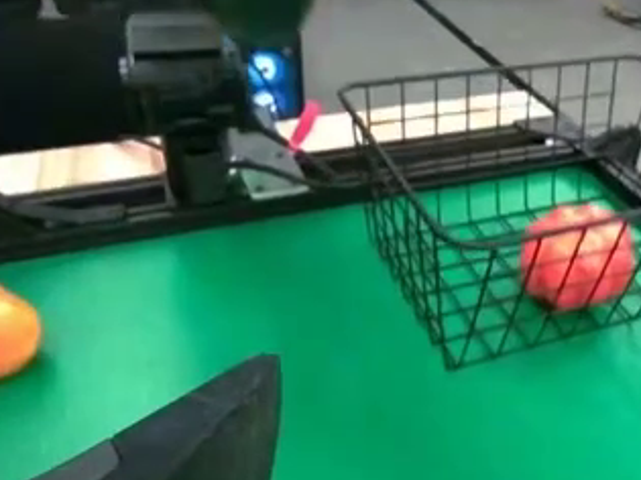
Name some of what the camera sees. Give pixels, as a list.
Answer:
- black basket [448,293]

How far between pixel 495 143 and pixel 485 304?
9.94 inches

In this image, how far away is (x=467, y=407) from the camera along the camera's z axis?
1.309ft

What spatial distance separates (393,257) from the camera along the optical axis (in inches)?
20.90

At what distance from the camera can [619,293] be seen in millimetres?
435

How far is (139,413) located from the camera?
41.5 centimetres

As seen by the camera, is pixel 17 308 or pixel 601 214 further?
pixel 601 214

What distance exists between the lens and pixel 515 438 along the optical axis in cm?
37.7

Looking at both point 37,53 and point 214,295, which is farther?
point 37,53

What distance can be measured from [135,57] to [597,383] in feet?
1.287

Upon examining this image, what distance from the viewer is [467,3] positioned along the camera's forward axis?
13.702ft

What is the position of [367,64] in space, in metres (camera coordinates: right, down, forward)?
(0.235, -0.834, 3.197)

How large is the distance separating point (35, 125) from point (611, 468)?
1.330 metres

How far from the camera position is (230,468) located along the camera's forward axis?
8.5 centimetres

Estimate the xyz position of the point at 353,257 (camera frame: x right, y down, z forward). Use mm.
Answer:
(28, 14, 538)

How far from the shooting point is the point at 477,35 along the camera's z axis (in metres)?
3.622

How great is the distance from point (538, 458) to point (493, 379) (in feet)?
0.218
